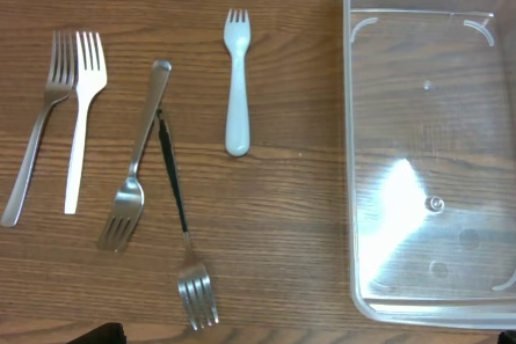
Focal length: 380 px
If a robot mixed up left and right and fetched what it thought was the left one of the metal fork @ (62, 73) and the pale plastic fork @ (237, 33) in this image, which would it bring, the pale plastic fork @ (237, 33) or the metal fork @ (62, 73)?
The pale plastic fork.
Turning the image 90 degrees clockwise, in which half would the white fork @ (93, 70) land, bottom or top?
Top.
To reach the white fork @ (93, 70) from the image centre, should the gripper move away from or towards the image's right edge?
Away from.
In a horizontally mirrored copy of this shot, the metal fork @ (62, 73) sits on which side of the pale plastic fork @ (237, 33), left or right?
Right.
